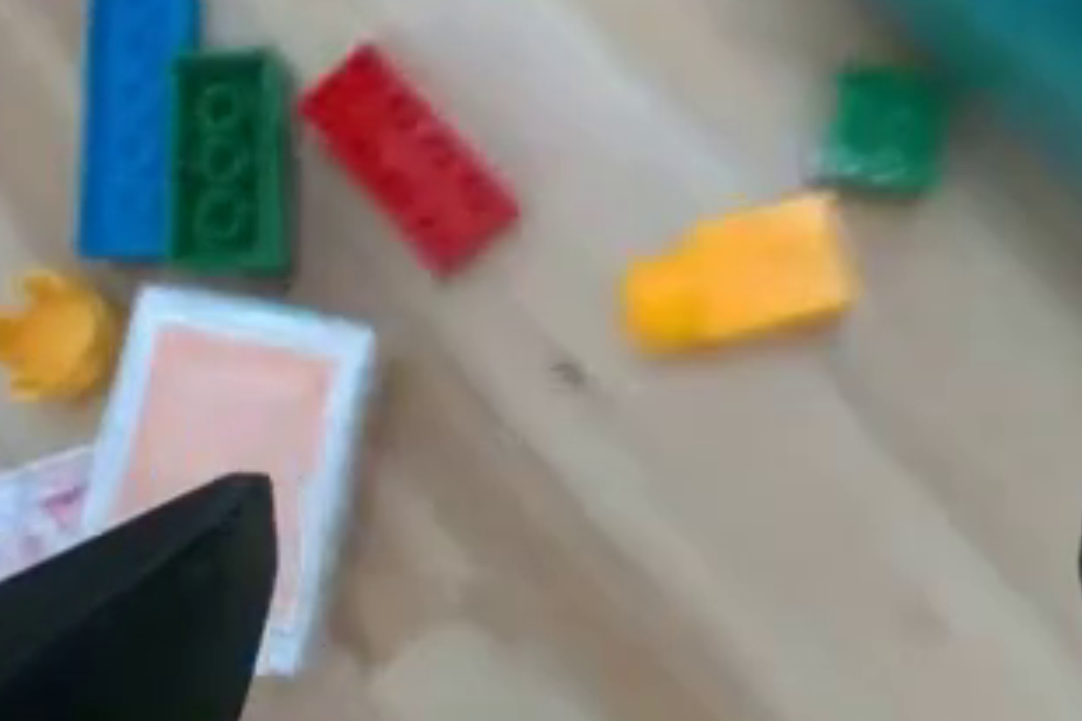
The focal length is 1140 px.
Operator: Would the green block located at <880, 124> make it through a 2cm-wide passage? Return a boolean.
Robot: False
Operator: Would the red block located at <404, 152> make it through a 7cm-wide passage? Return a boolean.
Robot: True
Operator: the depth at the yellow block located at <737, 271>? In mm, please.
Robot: Approx. 294mm
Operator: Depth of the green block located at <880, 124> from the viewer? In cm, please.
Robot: Approx. 30.4cm
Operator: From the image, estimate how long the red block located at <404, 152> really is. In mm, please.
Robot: Approx. 68mm
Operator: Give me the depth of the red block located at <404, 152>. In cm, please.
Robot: Approx. 32.2cm
